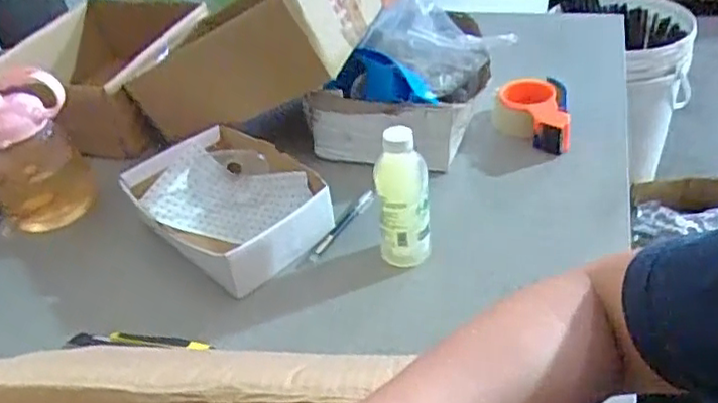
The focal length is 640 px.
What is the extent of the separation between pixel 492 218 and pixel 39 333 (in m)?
0.56

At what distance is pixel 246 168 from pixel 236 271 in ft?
0.66

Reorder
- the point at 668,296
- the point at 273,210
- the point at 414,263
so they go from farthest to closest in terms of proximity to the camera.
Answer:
the point at 273,210 → the point at 414,263 → the point at 668,296

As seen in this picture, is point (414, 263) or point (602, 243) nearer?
point (414, 263)

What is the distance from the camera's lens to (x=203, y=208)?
2.820ft

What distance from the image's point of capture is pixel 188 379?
1.296ft

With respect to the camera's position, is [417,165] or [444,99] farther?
[444,99]

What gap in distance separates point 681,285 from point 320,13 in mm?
652

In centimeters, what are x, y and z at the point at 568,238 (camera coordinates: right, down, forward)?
(26.5, 4.7, 81.1)

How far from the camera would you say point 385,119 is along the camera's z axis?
84.0 cm

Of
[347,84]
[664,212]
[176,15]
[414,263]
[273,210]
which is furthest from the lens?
[664,212]

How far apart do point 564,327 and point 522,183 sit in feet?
1.75

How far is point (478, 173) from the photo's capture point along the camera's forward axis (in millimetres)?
886

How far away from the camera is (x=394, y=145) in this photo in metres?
0.65

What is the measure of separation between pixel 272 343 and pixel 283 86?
1.203 feet

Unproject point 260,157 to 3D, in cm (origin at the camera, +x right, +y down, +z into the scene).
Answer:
(-12.9, -5.7, 83.9)

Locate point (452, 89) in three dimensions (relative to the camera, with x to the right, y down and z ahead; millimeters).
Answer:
(133, -160, 910)

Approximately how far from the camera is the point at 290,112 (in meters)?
0.87

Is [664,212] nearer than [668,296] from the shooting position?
No

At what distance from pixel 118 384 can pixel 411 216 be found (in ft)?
1.23

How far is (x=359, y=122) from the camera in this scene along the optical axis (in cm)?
85.7

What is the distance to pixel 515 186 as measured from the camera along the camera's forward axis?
85.2cm

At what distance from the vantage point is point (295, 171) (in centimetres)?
81.2
